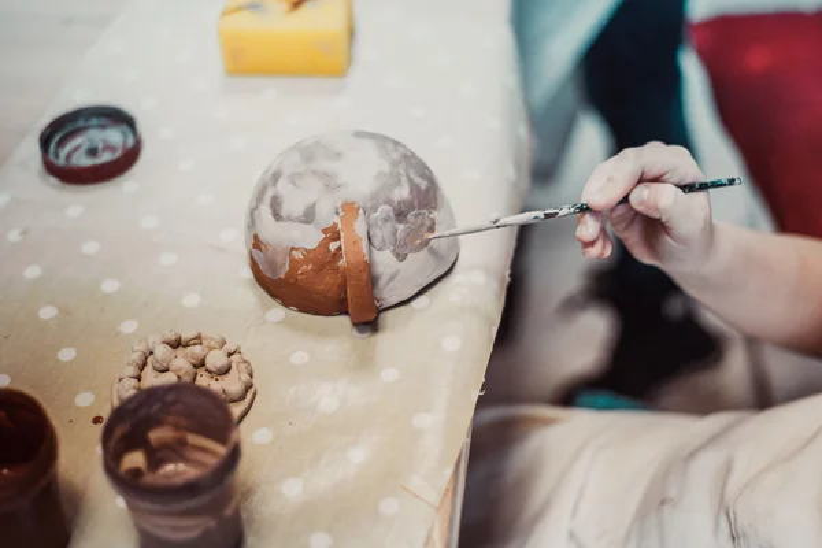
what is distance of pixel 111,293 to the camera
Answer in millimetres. About 688 millimetres.
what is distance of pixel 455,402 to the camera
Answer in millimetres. About 638 millimetres.
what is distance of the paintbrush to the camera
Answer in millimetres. About 659 millimetres.
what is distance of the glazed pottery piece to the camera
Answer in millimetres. About 633 millimetres.
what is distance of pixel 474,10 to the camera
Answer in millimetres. About 889 millimetres.
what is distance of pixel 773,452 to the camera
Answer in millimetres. About 688 millimetres.
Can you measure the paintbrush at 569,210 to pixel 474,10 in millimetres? About 280 millimetres.
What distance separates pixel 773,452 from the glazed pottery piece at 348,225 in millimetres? About 269 millimetres.
